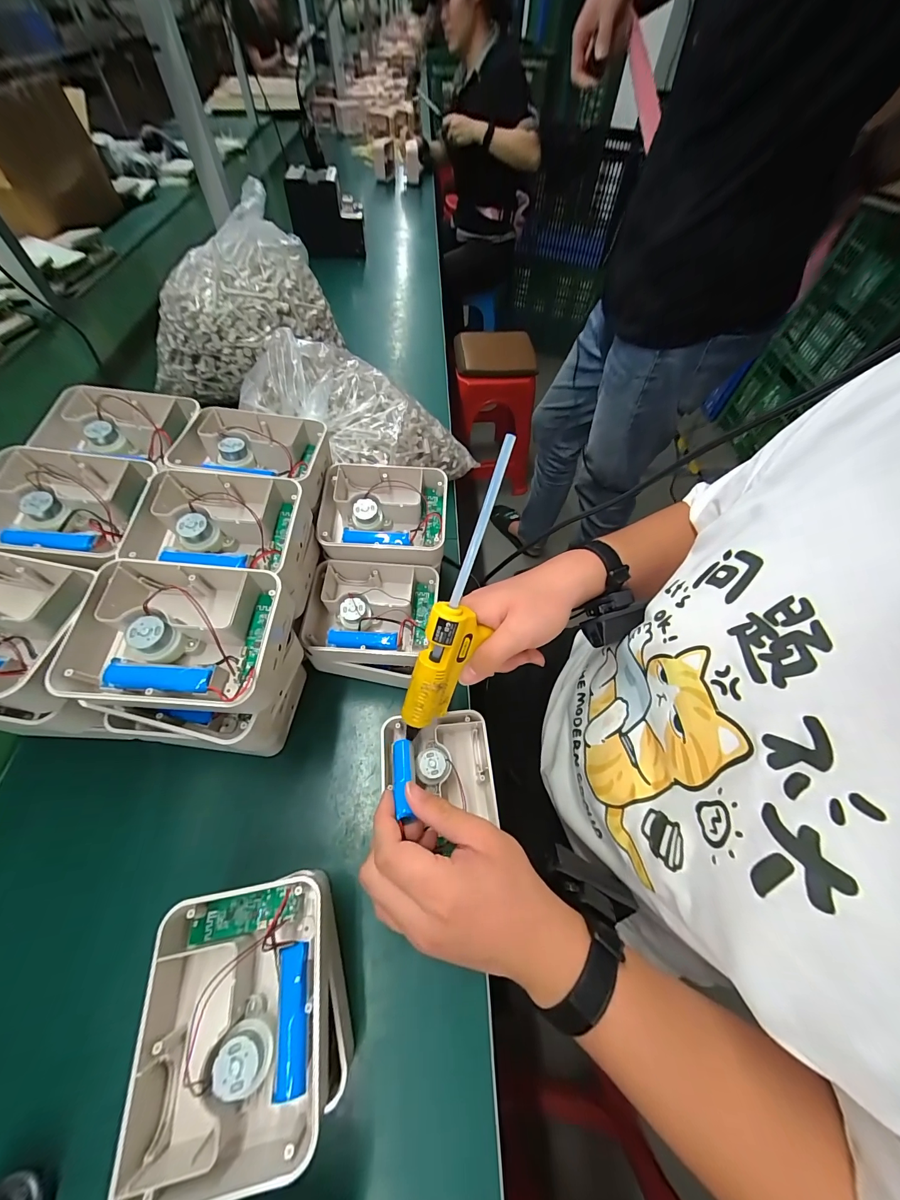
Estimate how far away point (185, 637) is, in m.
0.250
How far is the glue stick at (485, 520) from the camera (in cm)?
28.7
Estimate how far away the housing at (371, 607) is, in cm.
38.9
